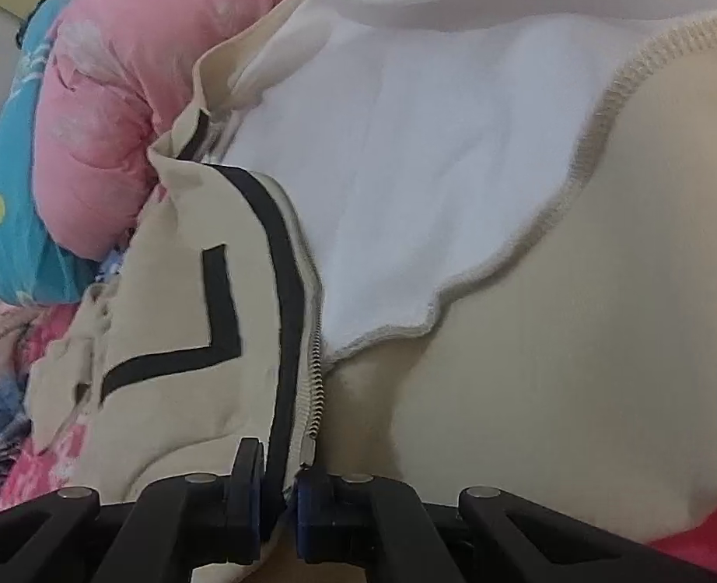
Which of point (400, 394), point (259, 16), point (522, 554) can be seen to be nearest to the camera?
point (522, 554)

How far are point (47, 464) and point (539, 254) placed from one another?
475 mm

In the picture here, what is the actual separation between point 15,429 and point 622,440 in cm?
68.7

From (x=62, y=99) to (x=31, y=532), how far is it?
2.173 feet

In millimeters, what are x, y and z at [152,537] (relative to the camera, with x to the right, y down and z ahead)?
(-28, 34, 73)

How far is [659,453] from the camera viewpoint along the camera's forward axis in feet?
0.342

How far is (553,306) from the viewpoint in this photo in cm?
14.0

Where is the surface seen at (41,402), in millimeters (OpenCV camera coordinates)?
(-301, 105, 496)

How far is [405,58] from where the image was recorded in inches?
11.24

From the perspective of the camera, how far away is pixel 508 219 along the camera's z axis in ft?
0.547

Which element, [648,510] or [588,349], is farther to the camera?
[588,349]

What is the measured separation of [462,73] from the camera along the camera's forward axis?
22.9cm

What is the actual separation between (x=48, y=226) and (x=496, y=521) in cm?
69.7

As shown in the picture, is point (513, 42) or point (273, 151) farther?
point (273, 151)

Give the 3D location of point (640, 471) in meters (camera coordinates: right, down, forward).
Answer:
(0.059, 0.035, 0.106)

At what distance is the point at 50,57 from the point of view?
2.090 ft

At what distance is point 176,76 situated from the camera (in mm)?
563

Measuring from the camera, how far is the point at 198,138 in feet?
1.569

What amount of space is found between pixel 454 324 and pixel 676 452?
0.076 metres

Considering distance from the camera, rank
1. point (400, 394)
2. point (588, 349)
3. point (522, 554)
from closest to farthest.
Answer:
point (522, 554)
point (588, 349)
point (400, 394)

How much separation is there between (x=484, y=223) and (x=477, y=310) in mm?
30

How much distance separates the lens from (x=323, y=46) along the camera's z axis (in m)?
0.438

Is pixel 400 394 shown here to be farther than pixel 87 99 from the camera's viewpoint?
No
